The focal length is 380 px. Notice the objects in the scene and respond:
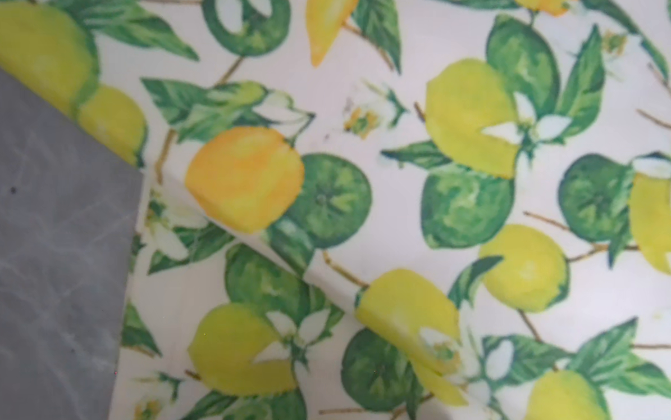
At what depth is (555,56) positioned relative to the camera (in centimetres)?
9.2

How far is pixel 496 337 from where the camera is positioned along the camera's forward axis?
82 millimetres

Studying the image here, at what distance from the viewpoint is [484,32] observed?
0.091 m

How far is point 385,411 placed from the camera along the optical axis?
92mm

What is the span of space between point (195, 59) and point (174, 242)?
0.133 feet

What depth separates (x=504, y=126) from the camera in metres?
0.088

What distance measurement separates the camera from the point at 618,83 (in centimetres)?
9.2

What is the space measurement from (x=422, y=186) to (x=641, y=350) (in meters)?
0.063

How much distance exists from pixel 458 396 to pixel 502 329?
2.2 cm

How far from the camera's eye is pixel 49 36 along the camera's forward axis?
0.081 m

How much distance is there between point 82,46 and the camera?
0.081 metres

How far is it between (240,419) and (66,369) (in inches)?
1.71

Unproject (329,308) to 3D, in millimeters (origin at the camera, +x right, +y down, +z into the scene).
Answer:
(-1, 24, 95)

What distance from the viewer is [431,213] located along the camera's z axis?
84 millimetres

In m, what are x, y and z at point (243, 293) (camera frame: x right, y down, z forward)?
(-0.023, 0.020, 0.095)

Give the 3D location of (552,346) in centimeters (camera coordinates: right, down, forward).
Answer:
(5.0, 3.0, 8.3)

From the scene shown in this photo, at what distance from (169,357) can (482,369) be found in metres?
0.075

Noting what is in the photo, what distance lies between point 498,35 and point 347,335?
3.03 inches
